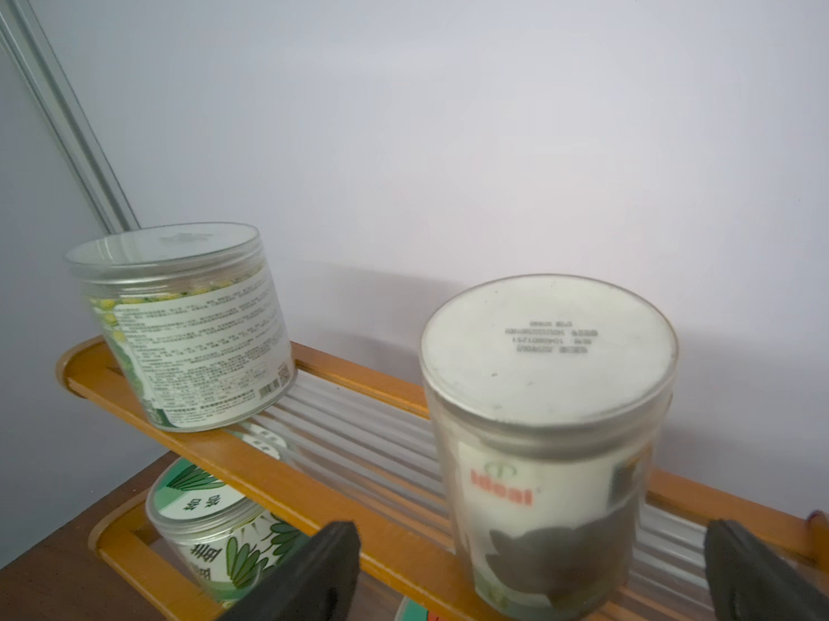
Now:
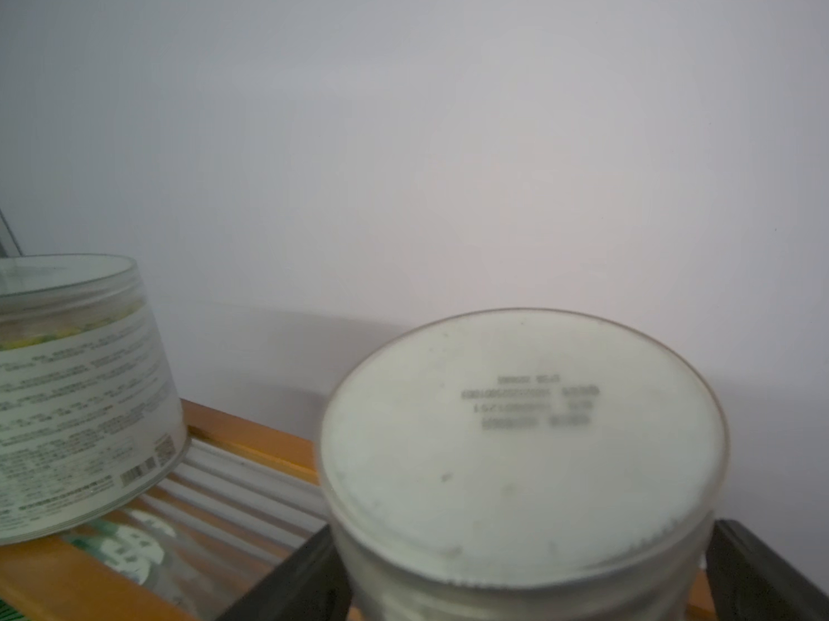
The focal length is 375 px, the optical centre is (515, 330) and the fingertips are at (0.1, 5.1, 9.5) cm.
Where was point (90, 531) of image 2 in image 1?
[238, 428]
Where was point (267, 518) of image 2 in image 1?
[360, 427]
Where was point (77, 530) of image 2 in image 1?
[232, 427]
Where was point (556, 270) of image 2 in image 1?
[582, 238]
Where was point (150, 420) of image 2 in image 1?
[274, 351]
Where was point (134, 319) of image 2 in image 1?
[261, 275]
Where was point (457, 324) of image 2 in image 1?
[504, 284]
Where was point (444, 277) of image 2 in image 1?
[488, 242]
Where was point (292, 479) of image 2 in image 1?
[375, 401]
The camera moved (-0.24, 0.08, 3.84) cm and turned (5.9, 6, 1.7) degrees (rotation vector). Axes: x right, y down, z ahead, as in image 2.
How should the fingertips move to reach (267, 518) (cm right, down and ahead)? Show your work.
Match in image 1: (360, 427)
Lens distortion: small
Corrected for the turn = (360, 427) rotated by (-5.9, -6, -1.7) degrees = (309, 481)
Disparity in x = 309 - 267 = 42 px
Pixels from centre = 309 - 515 = -206 px
Depth = (focal length * move right - pixels from centre * move ahead) / disparity = (375 * (-0.24) - (-206) * 3.84) / 42 = (-90 - (-791.04)) / 42 = 701.04 / 42 = 16.7 cm
Right of the camera ≈ -11.2 cm
Down from the camera ≈ 7.9 cm
From the fingertips = (right, down, depth) - fingertips = (-11.2, 7.9, 16.7) - (0.1, 5.1, 9.5) = (-11.3, 2.8, 7.2) cm
Between the fingers? no
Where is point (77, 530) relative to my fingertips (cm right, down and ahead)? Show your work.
Match in image 1: (232, 427)
Lens distortion: small
Corrected for the turn = (232, 427) rotated by (-5.9, -6, -1.7) degrees = (157, 491)
Disparity in x = 157 - 77 = 80 px
Pixels from centre = 157 - 515 = -358 px
Depth = (focal length * move right - pixels from centre * move ahead) / disparity = (375 * (-0.24) - (-358) * 3.84) / 80 = (-90 - (-1374.72)) / 80 = 1284.72 / 80 = 16.1 cm
Right of the camera ≈ -18.9 cm
Down from the camera ≈ 8.1 cm
From the fingertips = (right, down, depth) - fingertips = (-18.9, 8.1, 16.1) - (0.1, 5.1, 9.5) = (-19.0, 3.0, 6.6) cm
Between the fingers? no
